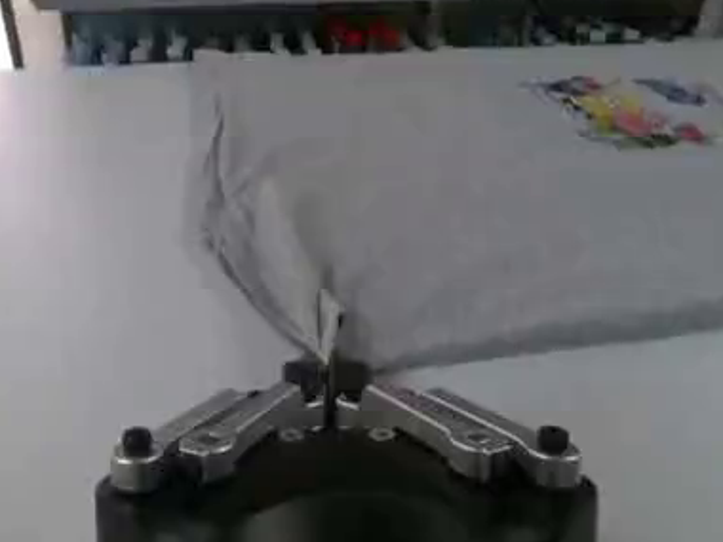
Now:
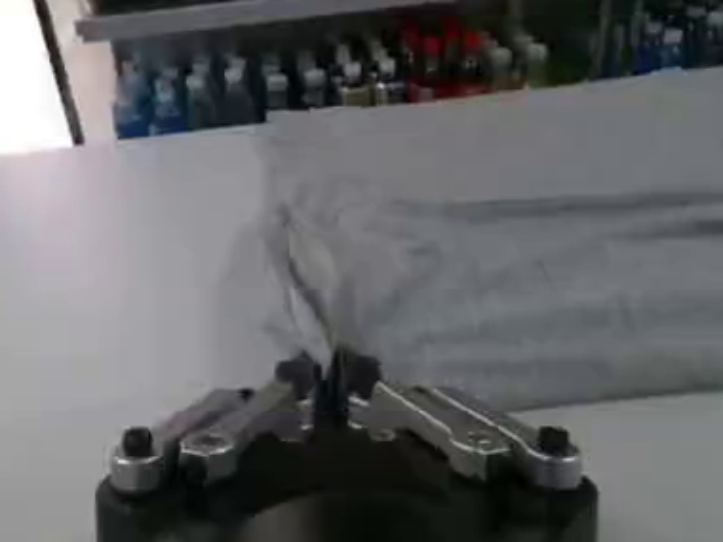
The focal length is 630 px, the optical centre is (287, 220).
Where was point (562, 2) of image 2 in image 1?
[469, 11]
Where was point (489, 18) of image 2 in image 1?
[407, 20]
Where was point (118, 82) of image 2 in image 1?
[66, 50]
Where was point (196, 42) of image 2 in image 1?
[143, 21]
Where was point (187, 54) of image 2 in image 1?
[133, 30]
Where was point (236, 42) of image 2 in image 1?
[179, 24]
